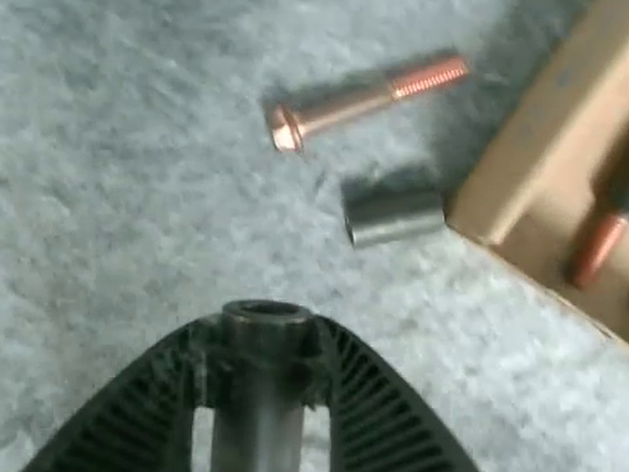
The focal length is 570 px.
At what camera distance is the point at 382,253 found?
225mm

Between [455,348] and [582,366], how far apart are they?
0.052m

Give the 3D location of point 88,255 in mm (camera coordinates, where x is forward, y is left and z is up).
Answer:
(218, 86, -7)

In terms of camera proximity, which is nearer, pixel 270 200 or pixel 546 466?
pixel 270 200

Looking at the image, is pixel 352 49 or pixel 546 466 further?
pixel 546 466

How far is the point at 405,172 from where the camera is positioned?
22.0 cm

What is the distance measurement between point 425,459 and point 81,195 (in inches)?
6.78

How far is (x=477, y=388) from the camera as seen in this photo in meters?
0.235

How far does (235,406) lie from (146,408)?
18 mm

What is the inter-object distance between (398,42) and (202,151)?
83mm

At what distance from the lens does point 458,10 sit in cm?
21.1

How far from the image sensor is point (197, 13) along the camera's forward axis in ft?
0.676

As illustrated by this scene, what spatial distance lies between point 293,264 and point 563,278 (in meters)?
0.105

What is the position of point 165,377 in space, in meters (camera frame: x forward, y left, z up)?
(0.100, 0.026, -0.025)

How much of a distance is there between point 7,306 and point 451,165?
0.179 metres

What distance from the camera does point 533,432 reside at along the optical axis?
23.9 centimetres

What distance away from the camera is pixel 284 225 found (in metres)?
0.221

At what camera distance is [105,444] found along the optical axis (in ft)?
0.271

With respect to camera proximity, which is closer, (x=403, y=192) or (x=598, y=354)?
(x=403, y=192)

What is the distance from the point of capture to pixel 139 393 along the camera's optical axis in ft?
0.310

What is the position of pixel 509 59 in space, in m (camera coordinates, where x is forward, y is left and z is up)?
(0.215, -0.072, 0.065)
